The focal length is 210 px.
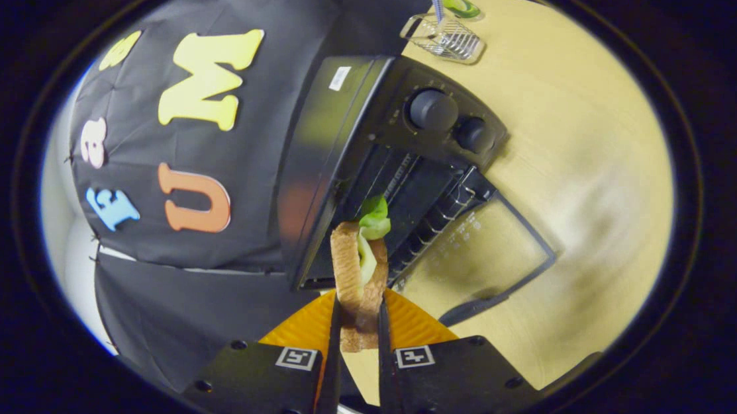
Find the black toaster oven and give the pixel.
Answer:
[387,156]

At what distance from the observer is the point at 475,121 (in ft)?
0.552

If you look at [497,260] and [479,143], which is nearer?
[479,143]

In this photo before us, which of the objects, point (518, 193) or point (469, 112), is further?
point (518, 193)

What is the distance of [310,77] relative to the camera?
1.505 ft

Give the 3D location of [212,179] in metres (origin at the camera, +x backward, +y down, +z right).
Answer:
(-0.545, -0.101, -0.501)

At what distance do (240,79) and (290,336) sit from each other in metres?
0.657

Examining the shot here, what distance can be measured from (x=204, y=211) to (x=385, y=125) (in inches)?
29.25

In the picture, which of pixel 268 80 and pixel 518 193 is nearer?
pixel 518 193

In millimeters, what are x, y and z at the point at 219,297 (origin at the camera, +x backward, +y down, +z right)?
(-759, 515, -725)

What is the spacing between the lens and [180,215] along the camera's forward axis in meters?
0.563

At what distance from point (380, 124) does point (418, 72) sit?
6.0 cm

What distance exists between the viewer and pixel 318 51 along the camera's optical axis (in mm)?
412

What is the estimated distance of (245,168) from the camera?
1.856 ft

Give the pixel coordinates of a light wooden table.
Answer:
[579,163]

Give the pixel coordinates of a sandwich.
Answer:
(359, 275)

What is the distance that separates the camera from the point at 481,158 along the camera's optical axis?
8.54 inches

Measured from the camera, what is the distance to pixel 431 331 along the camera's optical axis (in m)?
0.078

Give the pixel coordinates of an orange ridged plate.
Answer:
[300,328]

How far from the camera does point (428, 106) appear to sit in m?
0.141

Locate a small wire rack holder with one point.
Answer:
(449,39)

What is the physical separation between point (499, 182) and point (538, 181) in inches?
2.14
